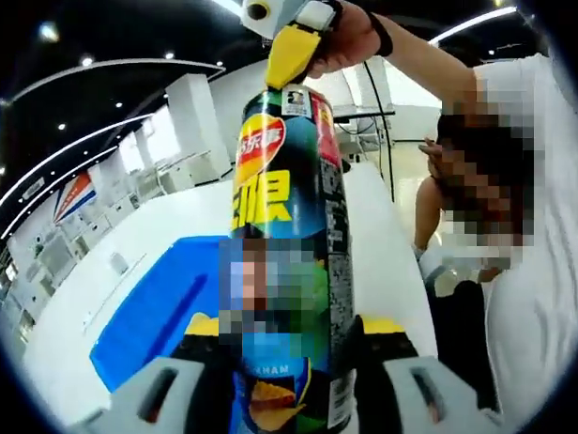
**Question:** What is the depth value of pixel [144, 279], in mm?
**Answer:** 189 millimeters from the camera.

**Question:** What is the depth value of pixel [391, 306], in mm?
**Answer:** The depth is 176 millimeters.

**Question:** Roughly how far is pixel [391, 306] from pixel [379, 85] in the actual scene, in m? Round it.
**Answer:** The distance is about 4.09 meters.

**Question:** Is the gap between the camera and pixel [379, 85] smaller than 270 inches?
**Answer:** Yes.

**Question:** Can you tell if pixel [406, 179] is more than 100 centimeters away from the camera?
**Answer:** Yes.

